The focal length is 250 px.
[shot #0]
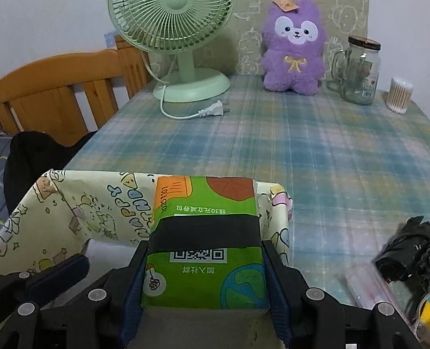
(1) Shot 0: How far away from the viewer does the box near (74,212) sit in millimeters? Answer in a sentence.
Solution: The estimated depth of the box near (74,212) from the camera is 206 mm.
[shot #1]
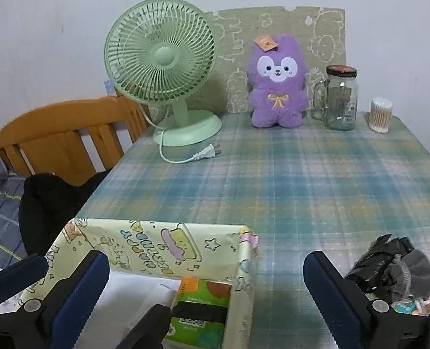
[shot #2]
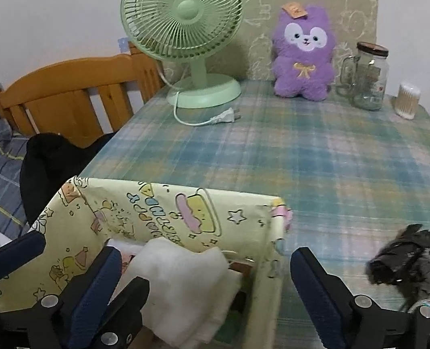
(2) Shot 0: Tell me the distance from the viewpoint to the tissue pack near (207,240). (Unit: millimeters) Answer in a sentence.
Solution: The tissue pack near (207,240) appears at a camera distance of 102 mm.
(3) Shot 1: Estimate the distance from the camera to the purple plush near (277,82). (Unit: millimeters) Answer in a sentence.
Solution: The distance between the lens and the purple plush near (277,82) is 507 mm.
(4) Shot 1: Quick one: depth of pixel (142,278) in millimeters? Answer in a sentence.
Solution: Relative to the camera, pixel (142,278) sits at a depth of 264 mm.
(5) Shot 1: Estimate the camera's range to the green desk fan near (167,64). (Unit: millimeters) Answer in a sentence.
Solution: From the lens, the green desk fan near (167,64) is about 410 mm away.
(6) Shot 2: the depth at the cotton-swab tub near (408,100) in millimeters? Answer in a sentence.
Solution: The photo places the cotton-swab tub near (408,100) at a depth of 403 mm.
